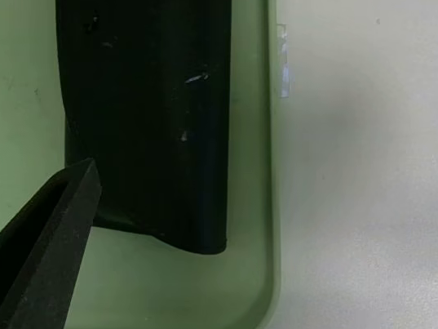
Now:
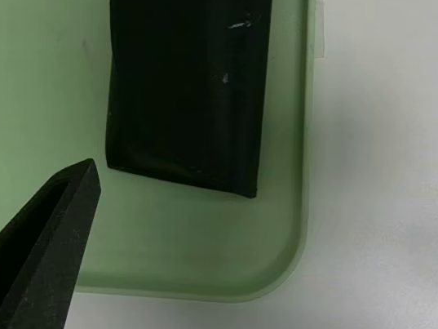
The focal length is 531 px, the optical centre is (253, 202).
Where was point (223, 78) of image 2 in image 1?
[181, 136]
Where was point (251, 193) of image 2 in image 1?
[220, 248]
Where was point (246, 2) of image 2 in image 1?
[201, 52]
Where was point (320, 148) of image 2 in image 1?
[290, 193]
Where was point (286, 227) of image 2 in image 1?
[260, 275]
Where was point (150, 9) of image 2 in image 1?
[99, 62]
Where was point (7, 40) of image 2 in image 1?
out of view
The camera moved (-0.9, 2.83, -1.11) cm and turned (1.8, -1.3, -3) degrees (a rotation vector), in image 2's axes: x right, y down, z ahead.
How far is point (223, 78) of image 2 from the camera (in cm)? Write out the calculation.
Same point in image 1: (181, 136)
Lens distortion: small
Corrected for the turn = (181, 136) rotated by (-1.8, 1.3, 3) degrees = (197, 150)
Shift in y = 150 - 78 = 72 px
Pixels from centre = 150 - 202 = -52 px
Depth = (focal length · move down - pixels from centre · move ahead) / shift = (531 · 2.83 - (-52) · (-1.11)) / 72 = (1502.73 - 57.72) / 72 = 1445.01 / 72 = 20.1 cm
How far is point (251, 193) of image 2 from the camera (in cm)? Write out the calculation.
Same point in image 1: (220, 248)
Lens distortion: small
Corrected for the turn = (220, 248) rotated by (-1.8, 1.3, 3) degrees = (229, 263)
Shift in y = 263 - 193 = 70 px
Pixels from centre = 263 - 202 = 61 px
Depth = (focal length · move down - pixels from centre · move ahead) / shift = (531 · 2.83 - 61 · (-1.11)) / 70 = (1502.73 - (-67.71)) / 70 = 1570.44 / 70 = 22.4 cm
